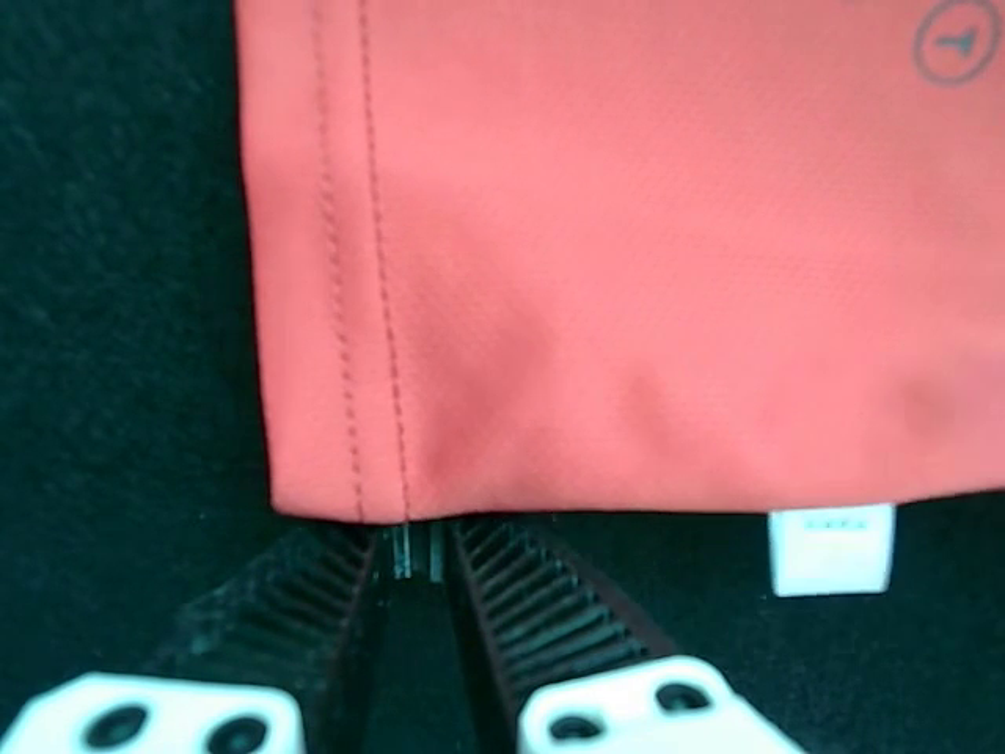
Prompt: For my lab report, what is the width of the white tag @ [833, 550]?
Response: 2.1 centimeters

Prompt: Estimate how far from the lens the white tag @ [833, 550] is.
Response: 12.3 centimeters

